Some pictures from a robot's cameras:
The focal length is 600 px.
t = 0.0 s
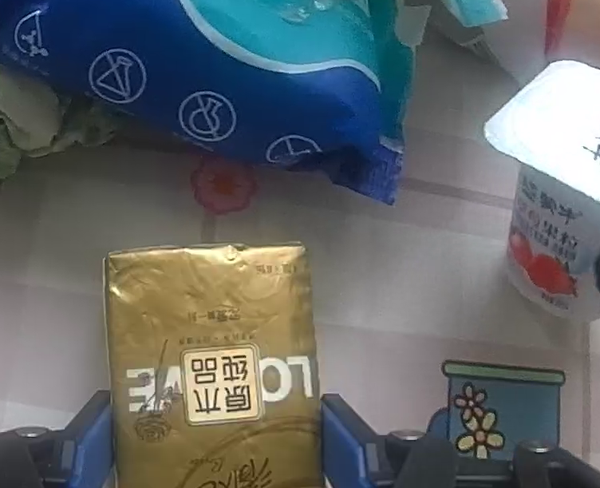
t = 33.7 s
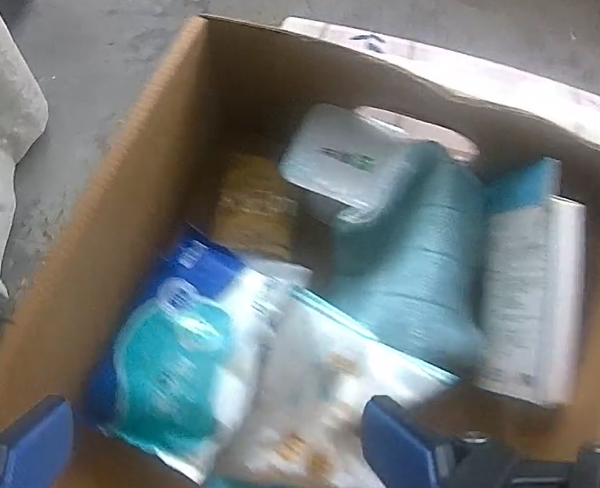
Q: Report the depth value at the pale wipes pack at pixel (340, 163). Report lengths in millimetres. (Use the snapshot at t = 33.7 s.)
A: 354 mm
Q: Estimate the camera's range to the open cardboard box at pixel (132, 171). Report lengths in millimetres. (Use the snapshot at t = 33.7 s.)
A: 316 mm
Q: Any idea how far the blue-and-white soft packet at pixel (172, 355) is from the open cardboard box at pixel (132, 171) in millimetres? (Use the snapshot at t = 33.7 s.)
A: 101 mm
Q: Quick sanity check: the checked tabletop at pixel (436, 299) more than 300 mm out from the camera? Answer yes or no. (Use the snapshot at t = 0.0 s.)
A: No
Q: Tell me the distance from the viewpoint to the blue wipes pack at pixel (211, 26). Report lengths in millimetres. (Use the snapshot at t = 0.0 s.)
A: 150 mm
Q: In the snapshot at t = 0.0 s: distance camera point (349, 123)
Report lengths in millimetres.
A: 165 mm
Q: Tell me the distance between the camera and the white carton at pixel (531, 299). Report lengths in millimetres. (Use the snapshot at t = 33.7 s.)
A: 313 mm
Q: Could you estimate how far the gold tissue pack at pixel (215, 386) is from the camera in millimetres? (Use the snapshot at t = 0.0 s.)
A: 140 mm
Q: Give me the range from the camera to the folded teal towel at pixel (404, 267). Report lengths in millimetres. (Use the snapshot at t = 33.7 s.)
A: 314 mm
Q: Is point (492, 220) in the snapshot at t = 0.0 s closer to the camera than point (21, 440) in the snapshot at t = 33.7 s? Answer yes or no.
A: No
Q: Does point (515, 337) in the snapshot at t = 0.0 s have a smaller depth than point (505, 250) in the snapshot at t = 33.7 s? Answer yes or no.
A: Yes
